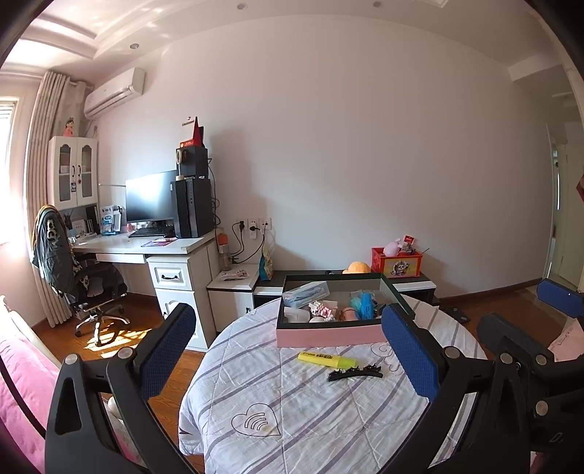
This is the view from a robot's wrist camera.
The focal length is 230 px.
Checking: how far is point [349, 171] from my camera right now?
147.5 cm
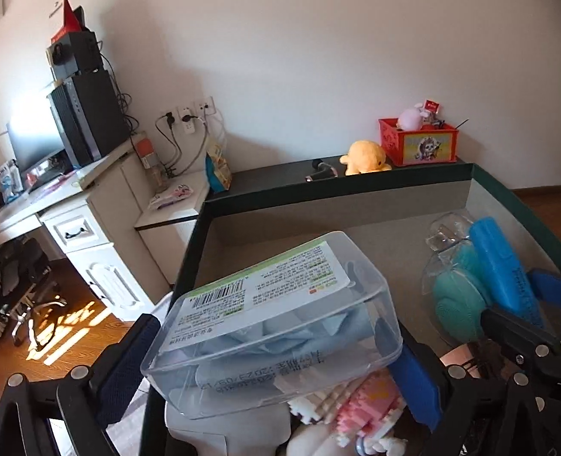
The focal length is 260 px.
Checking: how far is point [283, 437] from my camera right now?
8.8 cm
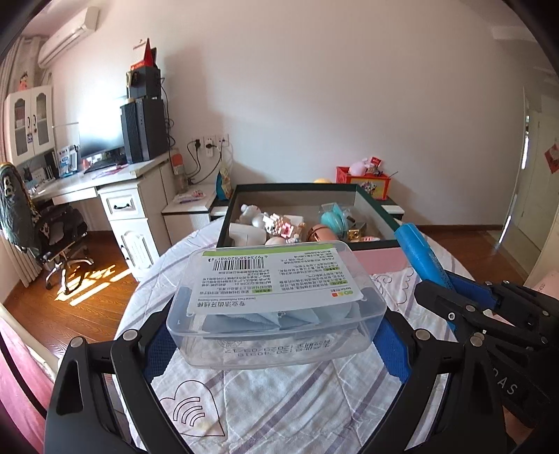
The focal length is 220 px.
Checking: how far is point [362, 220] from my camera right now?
42.8 cm
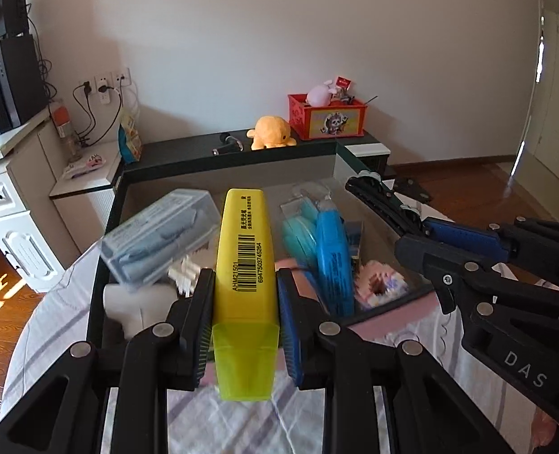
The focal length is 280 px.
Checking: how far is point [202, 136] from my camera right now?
121.6 cm
